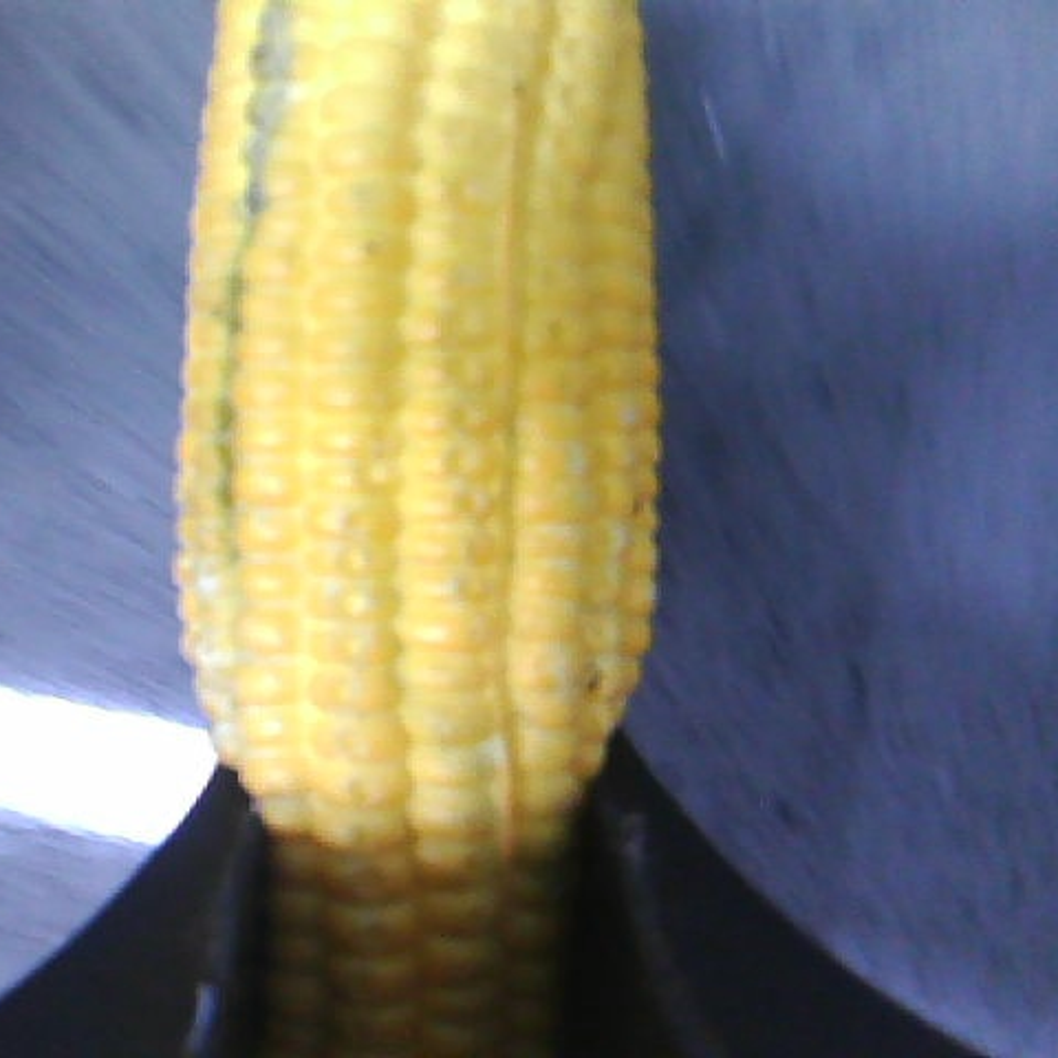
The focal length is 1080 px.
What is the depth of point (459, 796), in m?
0.087
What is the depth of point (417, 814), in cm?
8.7
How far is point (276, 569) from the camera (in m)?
0.089
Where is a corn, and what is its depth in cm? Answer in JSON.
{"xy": [419, 474], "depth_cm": 8.8}
